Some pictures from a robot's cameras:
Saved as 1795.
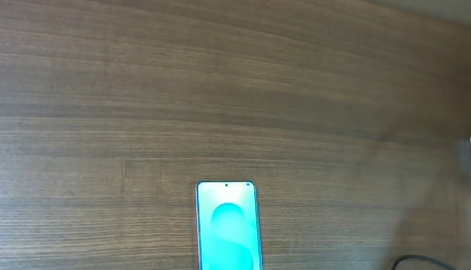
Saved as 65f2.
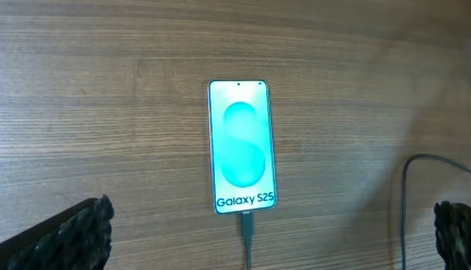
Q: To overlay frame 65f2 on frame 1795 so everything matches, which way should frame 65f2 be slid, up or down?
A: down
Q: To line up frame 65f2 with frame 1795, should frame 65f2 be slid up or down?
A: down
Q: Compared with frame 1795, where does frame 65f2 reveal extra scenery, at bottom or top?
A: bottom
